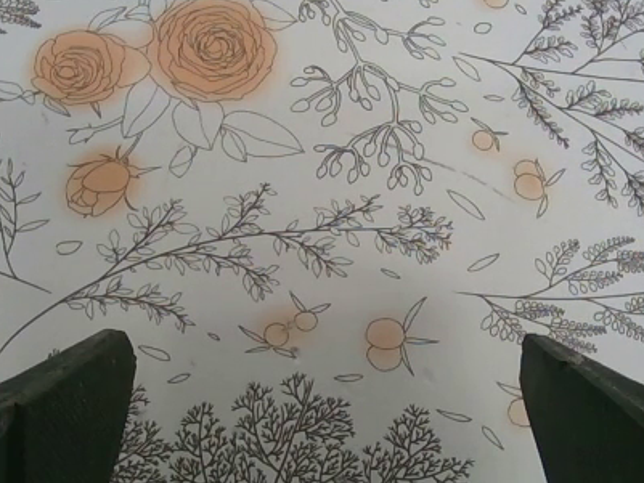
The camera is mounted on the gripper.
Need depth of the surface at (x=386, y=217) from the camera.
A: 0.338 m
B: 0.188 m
B

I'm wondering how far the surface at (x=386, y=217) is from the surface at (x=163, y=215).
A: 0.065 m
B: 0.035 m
A

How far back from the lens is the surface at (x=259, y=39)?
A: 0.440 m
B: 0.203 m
B

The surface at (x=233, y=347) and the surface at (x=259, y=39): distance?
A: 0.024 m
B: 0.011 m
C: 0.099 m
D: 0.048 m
C

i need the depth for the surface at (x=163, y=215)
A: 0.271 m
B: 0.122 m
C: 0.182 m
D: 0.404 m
C

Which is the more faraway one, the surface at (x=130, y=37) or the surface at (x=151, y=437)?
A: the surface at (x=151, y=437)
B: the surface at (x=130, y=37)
B

